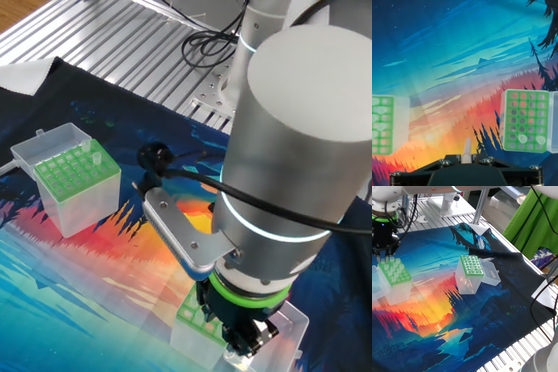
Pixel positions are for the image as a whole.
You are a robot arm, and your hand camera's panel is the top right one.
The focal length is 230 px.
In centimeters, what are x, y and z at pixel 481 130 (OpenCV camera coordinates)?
(4.4, 9.9, 61.1)

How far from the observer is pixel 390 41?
0.625m

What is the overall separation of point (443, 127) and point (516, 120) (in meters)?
0.218

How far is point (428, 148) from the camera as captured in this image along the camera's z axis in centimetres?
61.7

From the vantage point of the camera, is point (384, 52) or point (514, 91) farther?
point (384, 52)

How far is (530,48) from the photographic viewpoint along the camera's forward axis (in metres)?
0.606

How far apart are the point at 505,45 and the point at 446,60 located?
159mm

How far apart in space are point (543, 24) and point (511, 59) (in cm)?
12.0

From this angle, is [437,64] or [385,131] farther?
[437,64]

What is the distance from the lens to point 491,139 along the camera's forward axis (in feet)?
2.001

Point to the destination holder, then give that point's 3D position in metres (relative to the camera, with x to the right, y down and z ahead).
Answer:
(526, 121), at (0.125, 0.058, 0.472)

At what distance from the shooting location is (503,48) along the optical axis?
2.002 ft

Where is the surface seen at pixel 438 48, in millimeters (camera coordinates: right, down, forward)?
(-70, -118, 619)

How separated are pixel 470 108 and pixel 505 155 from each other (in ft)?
0.501

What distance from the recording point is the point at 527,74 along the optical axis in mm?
607

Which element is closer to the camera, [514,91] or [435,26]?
[514,91]

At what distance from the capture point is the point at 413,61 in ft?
2.039

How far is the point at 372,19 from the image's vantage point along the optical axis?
62.8 cm
